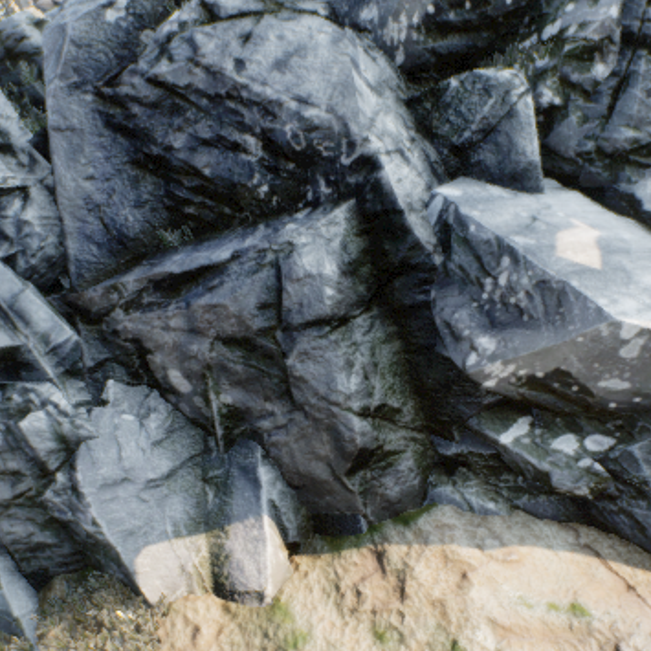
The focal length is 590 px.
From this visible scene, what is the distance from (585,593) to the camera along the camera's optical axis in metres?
7.40

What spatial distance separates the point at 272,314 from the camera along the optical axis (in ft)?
26.4

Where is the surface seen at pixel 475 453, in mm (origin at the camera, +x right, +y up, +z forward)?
(2396, -2071, 8973)

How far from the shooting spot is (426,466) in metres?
9.02

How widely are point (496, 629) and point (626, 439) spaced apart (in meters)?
3.31

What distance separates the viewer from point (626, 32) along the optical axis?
8.79 meters

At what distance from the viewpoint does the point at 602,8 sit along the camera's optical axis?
8.53 metres

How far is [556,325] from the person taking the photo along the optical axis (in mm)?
7467

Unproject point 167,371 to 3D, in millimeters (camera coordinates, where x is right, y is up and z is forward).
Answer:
(-2359, -760, 8997)

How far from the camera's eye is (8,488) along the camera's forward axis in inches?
347

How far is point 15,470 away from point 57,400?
1233mm

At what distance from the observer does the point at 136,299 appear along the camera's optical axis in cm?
877

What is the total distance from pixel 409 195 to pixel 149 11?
4666 millimetres

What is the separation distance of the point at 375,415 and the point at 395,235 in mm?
2540

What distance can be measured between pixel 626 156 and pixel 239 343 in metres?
6.53

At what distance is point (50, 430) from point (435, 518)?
19.3 ft

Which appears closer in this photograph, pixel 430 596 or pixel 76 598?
pixel 430 596

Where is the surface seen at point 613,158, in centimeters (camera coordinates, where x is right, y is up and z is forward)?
(448, 250, 928)

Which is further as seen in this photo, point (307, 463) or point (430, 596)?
point (307, 463)

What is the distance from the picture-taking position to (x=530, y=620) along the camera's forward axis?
23.7 feet

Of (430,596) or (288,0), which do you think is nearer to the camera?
(430,596)
